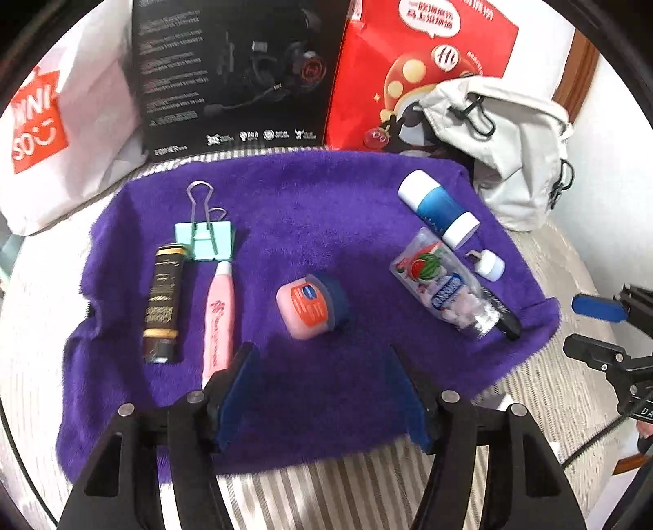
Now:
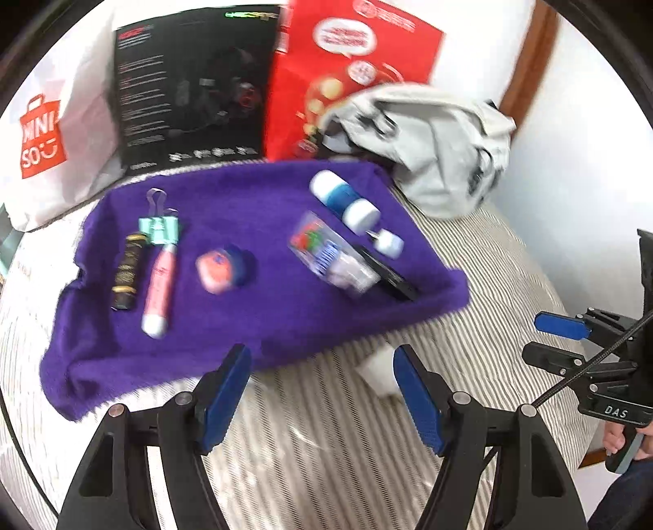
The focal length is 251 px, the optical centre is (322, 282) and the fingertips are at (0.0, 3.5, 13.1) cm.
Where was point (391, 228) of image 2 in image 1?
[488, 246]
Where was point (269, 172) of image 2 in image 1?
[347, 165]
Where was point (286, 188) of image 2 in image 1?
[366, 187]
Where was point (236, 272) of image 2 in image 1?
[337, 312]
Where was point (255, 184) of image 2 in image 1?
[328, 179]
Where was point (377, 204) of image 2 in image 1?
[476, 216]
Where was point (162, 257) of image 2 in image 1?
[216, 284]
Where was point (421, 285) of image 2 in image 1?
[523, 316]
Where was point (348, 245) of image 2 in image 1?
[468, 273]
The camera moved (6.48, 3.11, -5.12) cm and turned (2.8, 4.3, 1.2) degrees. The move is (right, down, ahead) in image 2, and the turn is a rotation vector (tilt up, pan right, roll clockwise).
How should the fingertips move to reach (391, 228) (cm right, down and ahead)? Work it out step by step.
In image 1: (488, 246)
Lens distortion: too large to triangulate
Estimated depth: about 26.5 cm
Right of the camera: about 7.6 cm
Down from the camera: about -5.9 cm
From the fingertips = (right, down, depth) - fingertips = (7.6, -5.9, 26.5) - (0.0, 3.5, 13.1) = (7.6, -9.4, 13.4) cm
Between the fingers? no
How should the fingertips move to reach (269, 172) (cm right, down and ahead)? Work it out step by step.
In image 1: (347, 165)
Lens distortion: too large to triangulate
Estimated depth: about 26.2 cm
Right of the camera: about -6.1 cm
Down from the camera: about -12.5 cm
From the fingertips = (right, down, depth) - fingertips = (-6.1, -12.5, 26.2) - (0.0, 3.5, 13.1) = (-6.1, -16.0, 13.1) cm
Between the fingers? no
